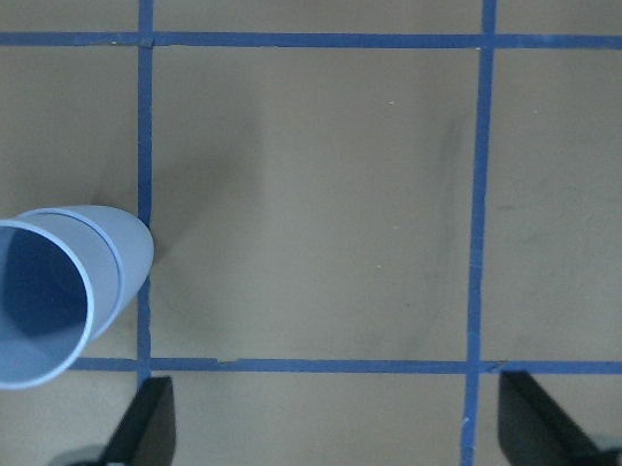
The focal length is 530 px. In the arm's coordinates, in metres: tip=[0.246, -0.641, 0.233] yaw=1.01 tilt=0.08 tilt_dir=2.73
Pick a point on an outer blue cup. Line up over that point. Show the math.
Outer blue cup: at (23, 289)
Going straight down, the gripper lands at: (315, 267)
Error right in the image ≈ -0.178 m
Error up in the image ≈ 0.000 m
Image right, in the arm's axes = (cos(yaw), sin(yaw)) = (cos(1.01), sin(1.01)) = (0.532, 0.847)
Image up, in the arm's axes = (-sin(yaw), cos(yaw)) = (-0.847, 0.532)
Move = error right × image right + error up × image up = -0.178 × (0.532, 0.847) + 0.000 × (-0.847, 0.532) = (-0.095, -0.151) m
Target = tip + move = (0.246, -0.641) + (-0.095, -0.151) = (0.151, -0.792) m
Distance to move = √((-0.095)² + (-0.151)²) = 0.178 m
Lined up before moving (within 0.02 m)? 0.178 ≥ 0.02, so no
